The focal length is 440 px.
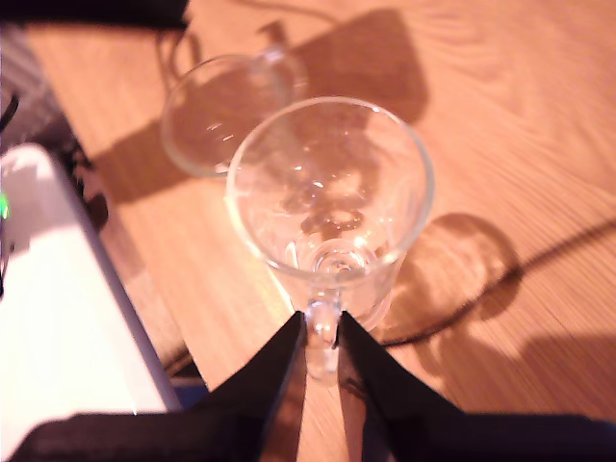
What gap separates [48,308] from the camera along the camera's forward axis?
0.337 meters

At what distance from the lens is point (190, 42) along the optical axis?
362 millimetres

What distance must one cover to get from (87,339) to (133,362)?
4.2 cm

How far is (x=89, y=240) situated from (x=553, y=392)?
1.121 feet

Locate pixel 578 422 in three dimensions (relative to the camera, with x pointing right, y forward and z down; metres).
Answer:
(0.034, 0.056, 0.024)

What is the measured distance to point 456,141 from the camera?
0.295m

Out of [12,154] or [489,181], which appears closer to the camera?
[489,181]

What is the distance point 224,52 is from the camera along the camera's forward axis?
352 mm

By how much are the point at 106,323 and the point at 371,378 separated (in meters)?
0.290

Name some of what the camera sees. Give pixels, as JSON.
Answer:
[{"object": "lifted glass mug", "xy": [327, 192]}]

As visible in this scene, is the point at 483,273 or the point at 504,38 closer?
the point at 483,273

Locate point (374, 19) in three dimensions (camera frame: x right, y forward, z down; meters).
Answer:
(0.046, 0.329, -0.158)

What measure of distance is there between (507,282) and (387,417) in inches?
8.66

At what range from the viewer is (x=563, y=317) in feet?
0.845

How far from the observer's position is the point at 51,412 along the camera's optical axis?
31.7cm

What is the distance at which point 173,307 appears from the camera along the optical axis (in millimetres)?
312

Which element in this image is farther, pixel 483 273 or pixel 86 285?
pixel 86 285

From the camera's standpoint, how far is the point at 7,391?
0.329 meters
